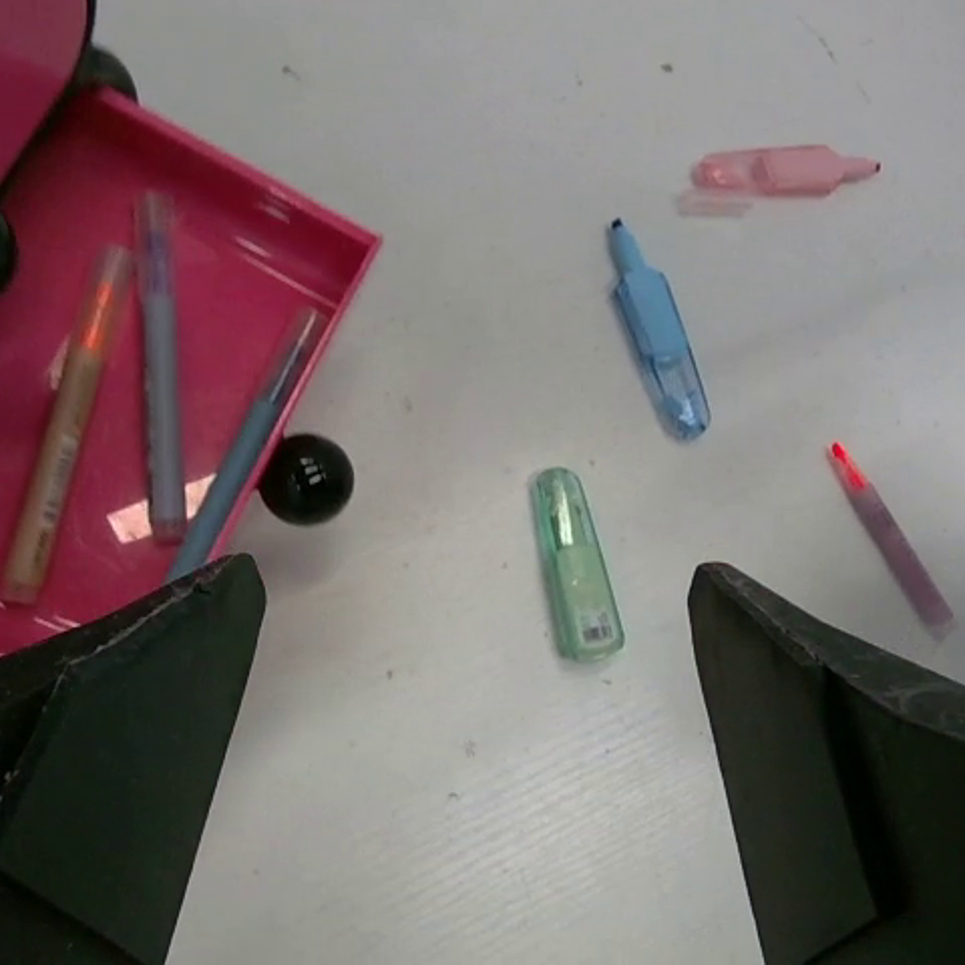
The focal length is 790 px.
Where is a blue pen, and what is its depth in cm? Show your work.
Location: (646, 302)
Endpoints: (615, 222), (696, 437)
Size in the image = sqrt((696 - 615)**2 + (437 - 222)**2) = 230 px
Real size ~ 11.6 cm
Depth = focal length * real size / size in the image = 790 * 11.6 / 230 = 39.8 cm
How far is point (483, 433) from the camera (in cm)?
36.1
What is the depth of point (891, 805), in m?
0.073
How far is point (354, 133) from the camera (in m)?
0.382
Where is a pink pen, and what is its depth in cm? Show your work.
Location: (905, 563)
Endpoints: (833, 446), (946, 632)
Size in the image = sqrt((946 - 833)**2 + (632 - 446)**2) = 218 px
Real size ~ 10.8 cm
Depth = focal length * real size / size in the image = 790 * 10.8 / 218 = 39.1 cm
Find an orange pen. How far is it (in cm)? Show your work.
Location: (87, 350)
Endpoints: (16, 602), (117, 248)
Size in the image = sqrt((117 - 16)**2 + (602 - 248)**2) = 368 px
Real size ~ 11.8 cm
Depth = focal length * real size / size in the image = 790 * 11.8 / 368 = 25.3 cm
